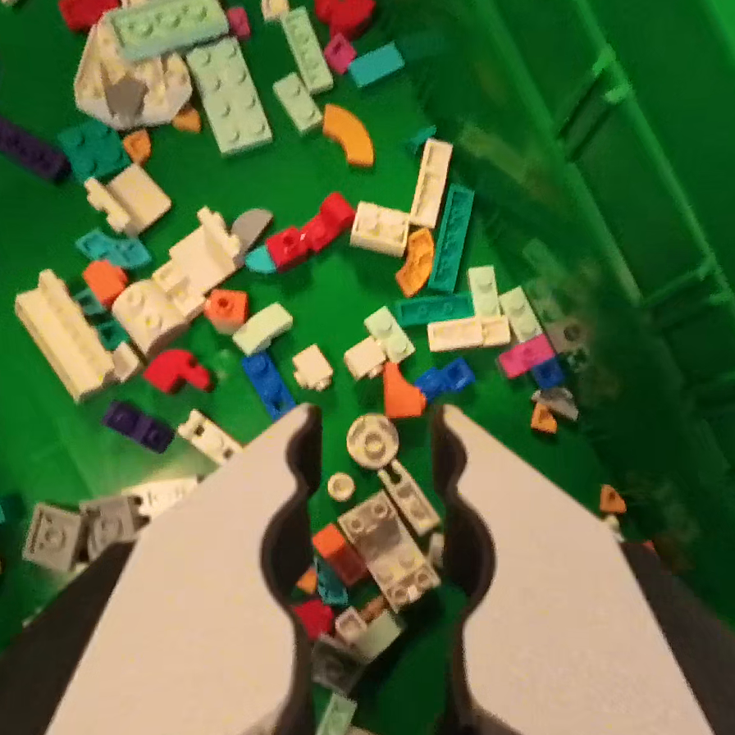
Query: From where this photo was taken, how far away is the spot at (164, 67)? Roughly is fine.
Result: approximately 21 centimeters
Query: From where this photo was taken, how far away is the spot at (269, 97)? Roughly is fine.
Result: approximately 22 centimeters
Query: From where this photo was taken, how far away is the spot at (370, 337)? Roughly is fine.
Result: approximately 21 centimeters
Query: From where this photo was taken, how far away is the spot at (108, 192)? Roughly is fine.
Result: approximately 20 centimeters
Query: From where this photo was taken, how far away is the spot at (664, 231)? Roughly is fine.
Result: approximately 15 centimeters
Query: From where this photo was taken, how far away is the spot at (97, 5)? Roughly is fine.
Result: approximately 22 centimeters
Query: What's the camera's distance to the spot at (557, 649)? Roughly is fine.
Result: approximately 7 centimeters
